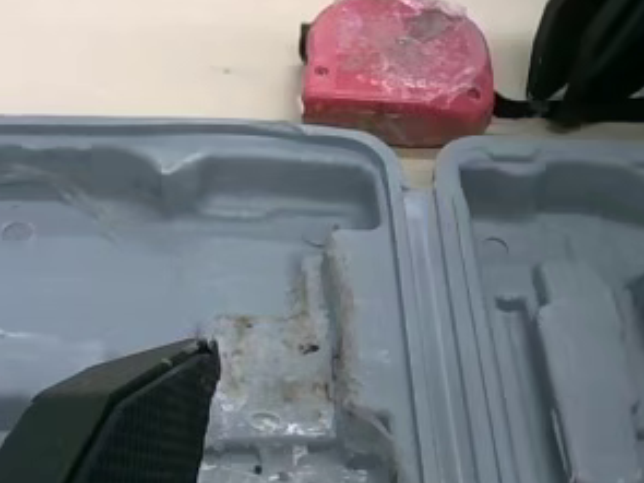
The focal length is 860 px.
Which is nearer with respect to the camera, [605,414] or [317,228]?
[605,414]

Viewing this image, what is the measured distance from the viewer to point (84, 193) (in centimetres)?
22.9

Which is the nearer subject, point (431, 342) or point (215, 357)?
point (215, 357)

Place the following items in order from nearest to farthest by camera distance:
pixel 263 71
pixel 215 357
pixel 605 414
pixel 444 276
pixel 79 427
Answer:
pixel 79 427, pixel 215 357, pixel 605 414, pixel 444 276, pixel 263 71

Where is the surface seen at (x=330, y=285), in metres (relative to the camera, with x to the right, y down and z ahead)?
(0.002, 0.011, 0.210)

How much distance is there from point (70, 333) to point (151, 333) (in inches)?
0.69

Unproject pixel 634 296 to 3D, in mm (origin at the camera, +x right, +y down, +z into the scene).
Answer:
(80, 14, 212)

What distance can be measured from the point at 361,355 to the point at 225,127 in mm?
76

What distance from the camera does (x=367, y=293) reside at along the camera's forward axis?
0.205m

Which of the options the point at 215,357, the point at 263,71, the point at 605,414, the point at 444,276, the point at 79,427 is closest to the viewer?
the point at 79,427

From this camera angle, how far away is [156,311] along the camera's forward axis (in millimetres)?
204

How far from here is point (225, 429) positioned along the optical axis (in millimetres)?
183

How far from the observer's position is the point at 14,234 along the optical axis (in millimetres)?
220

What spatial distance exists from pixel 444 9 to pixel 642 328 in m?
0.131

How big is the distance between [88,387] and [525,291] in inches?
5.74

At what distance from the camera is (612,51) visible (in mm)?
250

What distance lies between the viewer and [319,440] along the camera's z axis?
0.183m

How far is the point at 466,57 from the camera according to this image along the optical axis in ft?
0.875

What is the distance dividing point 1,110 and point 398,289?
0.131 m

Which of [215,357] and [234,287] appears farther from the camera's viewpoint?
[234,287]

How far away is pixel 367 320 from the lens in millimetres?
200

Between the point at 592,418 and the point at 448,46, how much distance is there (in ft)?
0.447

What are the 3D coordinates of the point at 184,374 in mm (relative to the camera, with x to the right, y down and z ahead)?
(-14, 14, 93)
